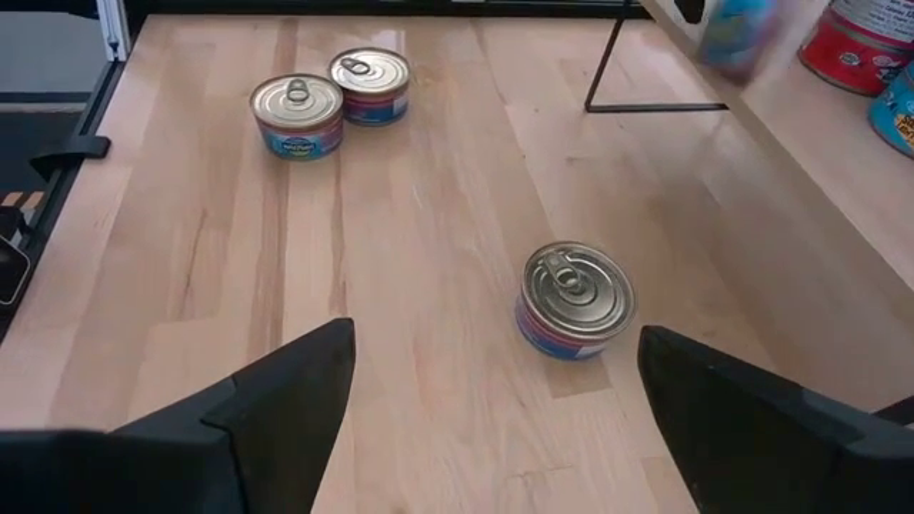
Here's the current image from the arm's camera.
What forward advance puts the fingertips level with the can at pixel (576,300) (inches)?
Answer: 8.2
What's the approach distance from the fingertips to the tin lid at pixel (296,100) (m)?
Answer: 0.369
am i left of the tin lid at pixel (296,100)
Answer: No.
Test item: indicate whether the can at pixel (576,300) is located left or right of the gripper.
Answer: right
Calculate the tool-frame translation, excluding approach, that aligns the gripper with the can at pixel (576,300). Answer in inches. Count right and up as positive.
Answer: 2.9, -3.5
